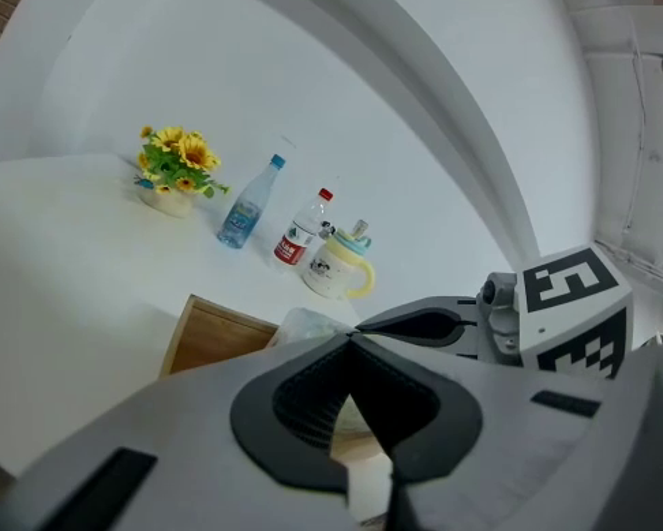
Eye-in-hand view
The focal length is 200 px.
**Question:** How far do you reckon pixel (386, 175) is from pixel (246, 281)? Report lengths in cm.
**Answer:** 52.5 centimeters

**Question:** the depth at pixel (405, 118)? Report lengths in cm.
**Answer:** 53.3 centimeters

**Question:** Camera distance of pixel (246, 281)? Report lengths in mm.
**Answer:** 394 millimeters

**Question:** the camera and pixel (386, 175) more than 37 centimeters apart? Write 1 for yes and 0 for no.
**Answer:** 1

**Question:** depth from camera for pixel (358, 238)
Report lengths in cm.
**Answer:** 52.4 centimeters

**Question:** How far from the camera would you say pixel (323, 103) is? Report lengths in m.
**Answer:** 0.464 meters

